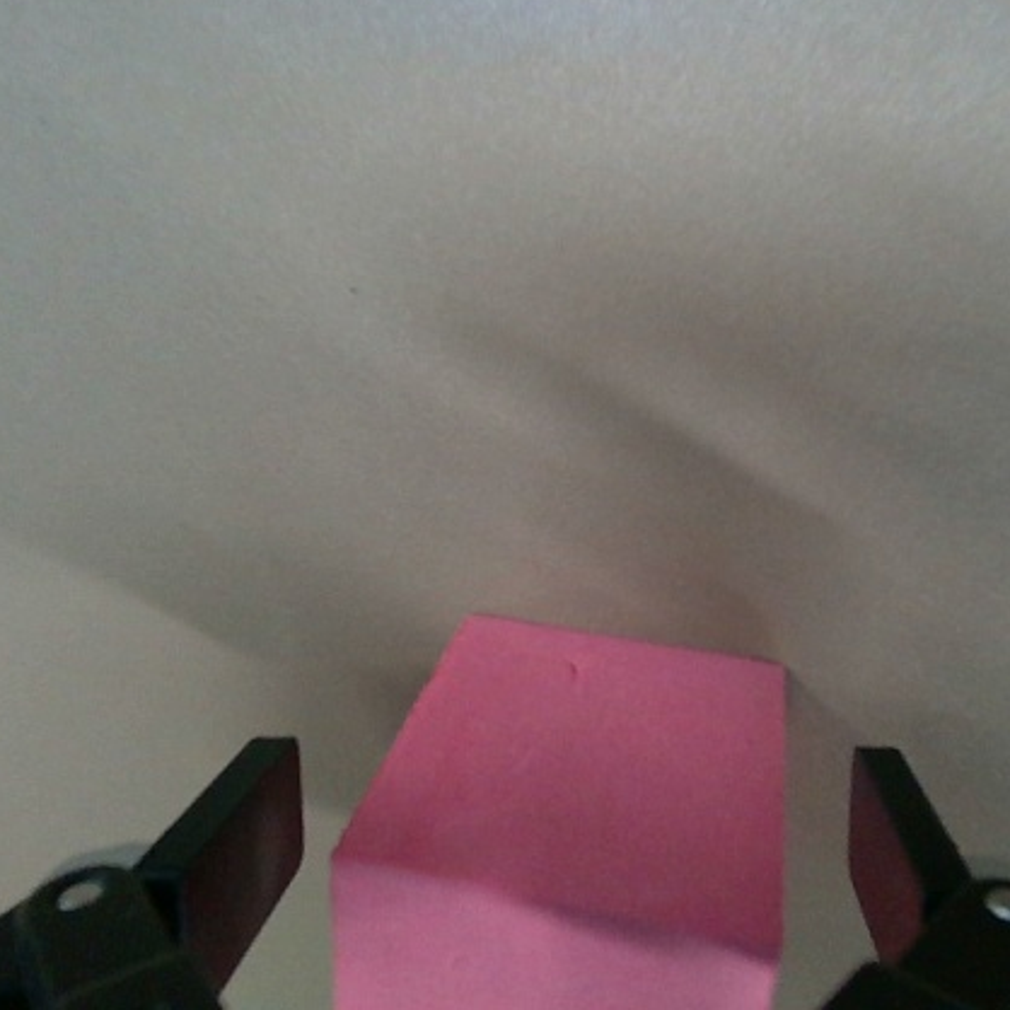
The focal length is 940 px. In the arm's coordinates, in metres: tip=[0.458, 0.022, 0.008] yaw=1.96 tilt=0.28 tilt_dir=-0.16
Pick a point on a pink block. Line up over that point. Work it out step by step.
Pink block: at (561, 842)
Spot straight below the gripper: (577, 794)
Gap right in the picture: about 0.004 m
Gap up in the picture: about 0.019 m (measured in the arm's xy plane; from this camera angle, the point appears below the landing spot)
Picture right, in the arm's axes = (cos(yaw), sin(yaw)) = (cos(1.96), sin(1.96)) = (-0.379, 0.925)
Picture up, in the arm's axes = (-sin(yaw), cos(yaw)) = (-0.925, -0.379)
Move = gap right * picture right + gap up * picture up = 0.004 * (-0.379, 0.925) + 0.019 * (-0.925, -0.379) = (-0.019, -0.004) m
New position = tip + move = (0.458, 0.022) + (-0.019, -0.004) = (0.439, 0.018) m
Distance to move = sqrt((-0.019)^2 + (-0.004)^2) = 0.019 m
Lined up before moving (within 0.02 m)? 0.019 < 0.02, so yes
